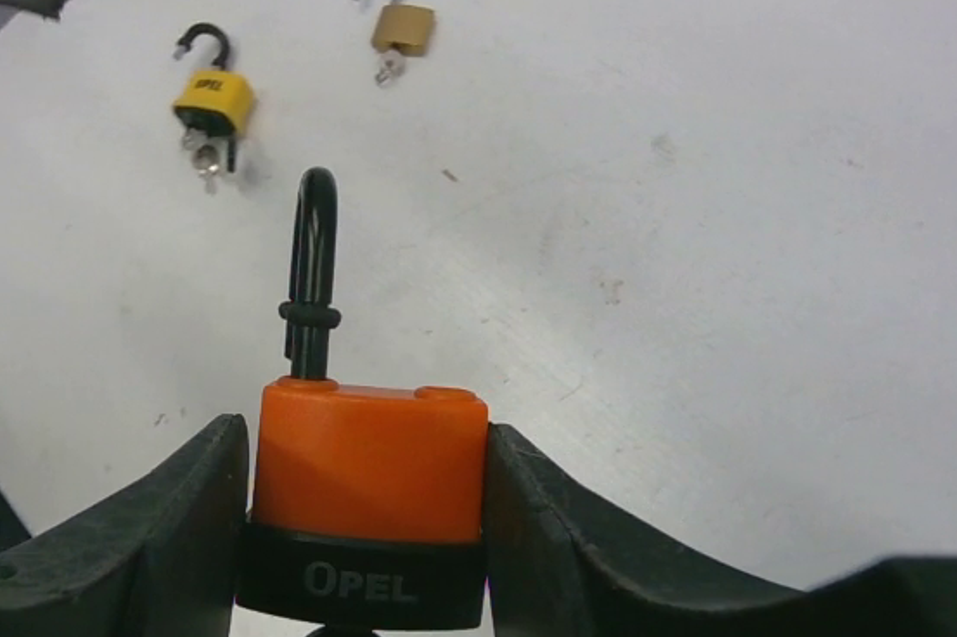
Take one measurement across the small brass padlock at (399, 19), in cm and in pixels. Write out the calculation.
Actual size ≈ 4.0 cm
Opposite edges: (376, 26), (432, 11)
Size in the image = √((432 - 376)² + (26 - 11)²) = 58 px
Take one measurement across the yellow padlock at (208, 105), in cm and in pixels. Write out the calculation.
Actual size ≈ 5.3 cm
Opposite edges: (173, 105), (253, 107)
Size in the image = √((253 - 173)² + (107 - 105)²) = 80 px
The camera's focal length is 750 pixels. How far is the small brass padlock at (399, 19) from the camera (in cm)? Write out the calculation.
Depth = focal length × actual size / size in the image = 750 × 4.0 / 58 = 51.7 cm
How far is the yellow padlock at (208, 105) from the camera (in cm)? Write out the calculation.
Depth = focal length × actual size / size in the image = 750 × 5.3 / 80 = 49.7 cm
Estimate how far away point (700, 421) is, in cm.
40.0
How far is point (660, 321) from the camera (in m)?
0.421
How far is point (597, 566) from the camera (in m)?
0.076
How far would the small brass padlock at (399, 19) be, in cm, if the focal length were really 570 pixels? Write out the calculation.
Depth = focal length × actual size / size in the image = 570 × 4.0 / 58 = 39.3 cm
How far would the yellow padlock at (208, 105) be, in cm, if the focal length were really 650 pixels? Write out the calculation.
Depth = focal length × actual size / size in the image = 650 × 5.3 / 80 = 43.1 cm
